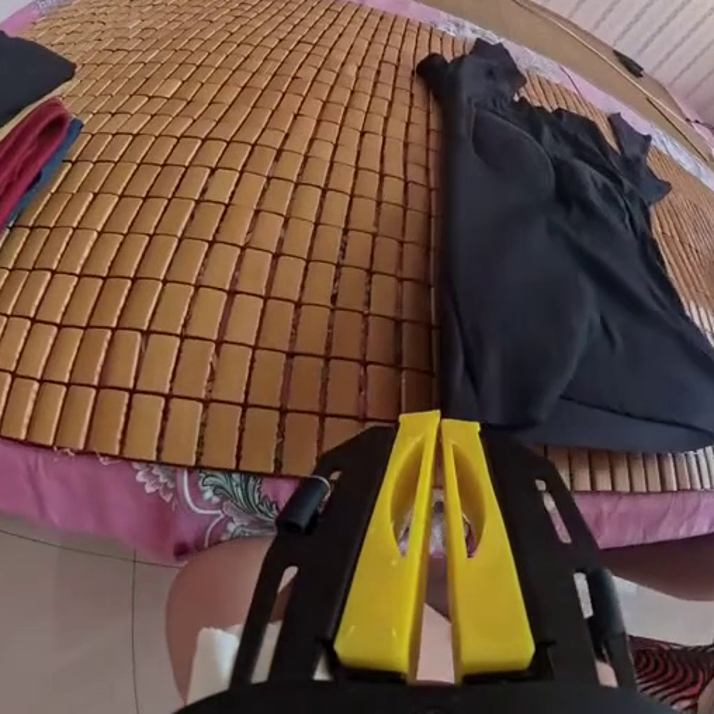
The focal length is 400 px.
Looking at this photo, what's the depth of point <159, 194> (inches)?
approximately 12.8 inches
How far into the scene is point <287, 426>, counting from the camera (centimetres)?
approximately 26.1 centimetres
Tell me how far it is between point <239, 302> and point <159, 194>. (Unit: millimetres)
approximately 142 millimetres
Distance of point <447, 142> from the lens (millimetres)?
approximately 427 millimetres
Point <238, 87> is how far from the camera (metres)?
approximately 0.427 metres
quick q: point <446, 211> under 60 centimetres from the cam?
yes
